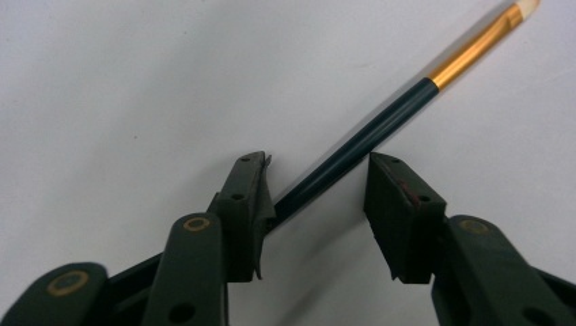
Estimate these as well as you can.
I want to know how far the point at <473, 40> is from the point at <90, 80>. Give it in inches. roughly 5 inches
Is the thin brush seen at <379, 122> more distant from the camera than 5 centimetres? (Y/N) Y
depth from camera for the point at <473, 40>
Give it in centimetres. That's 10 centimetres.
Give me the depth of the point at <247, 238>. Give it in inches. Estimated at 3 inches.
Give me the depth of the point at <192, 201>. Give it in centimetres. The depth is 11 centimetres.
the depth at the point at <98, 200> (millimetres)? Maybe 107 millimetres.
